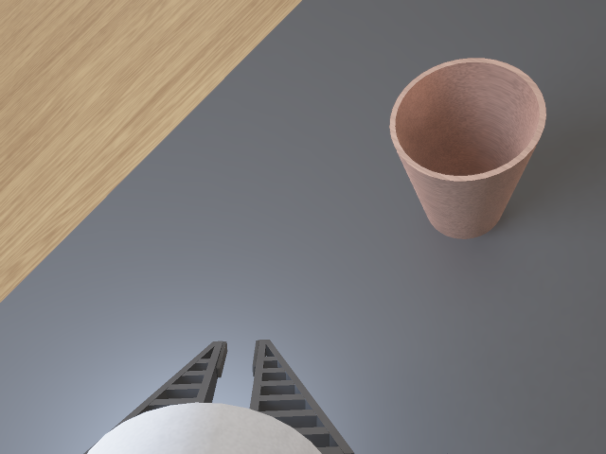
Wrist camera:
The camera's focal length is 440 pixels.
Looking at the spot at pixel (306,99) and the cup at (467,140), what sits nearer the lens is the cup at (467,140).
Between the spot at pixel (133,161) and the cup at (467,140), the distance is 1392 millimetres.
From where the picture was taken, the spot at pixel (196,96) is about 1531 millimetres away.
